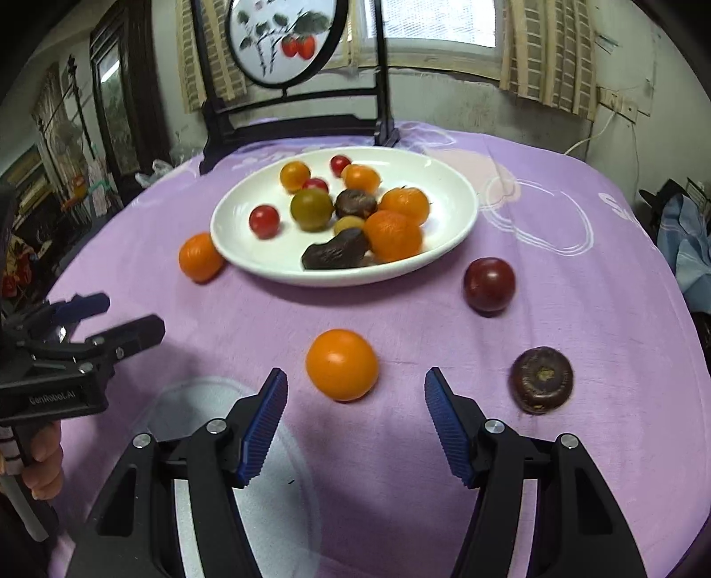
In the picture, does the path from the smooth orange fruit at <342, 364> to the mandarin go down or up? up
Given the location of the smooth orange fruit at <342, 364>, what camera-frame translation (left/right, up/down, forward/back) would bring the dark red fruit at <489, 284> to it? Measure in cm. 9.2 cm left / 4.2 cm down / 3.0 cm back
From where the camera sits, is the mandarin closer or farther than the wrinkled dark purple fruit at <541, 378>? farther
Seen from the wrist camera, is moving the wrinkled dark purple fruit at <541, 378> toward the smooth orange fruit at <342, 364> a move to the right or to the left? left
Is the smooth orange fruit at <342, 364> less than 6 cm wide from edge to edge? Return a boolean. true
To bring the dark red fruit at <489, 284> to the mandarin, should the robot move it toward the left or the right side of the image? left
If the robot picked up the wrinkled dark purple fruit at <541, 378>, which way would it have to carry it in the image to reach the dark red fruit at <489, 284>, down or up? up
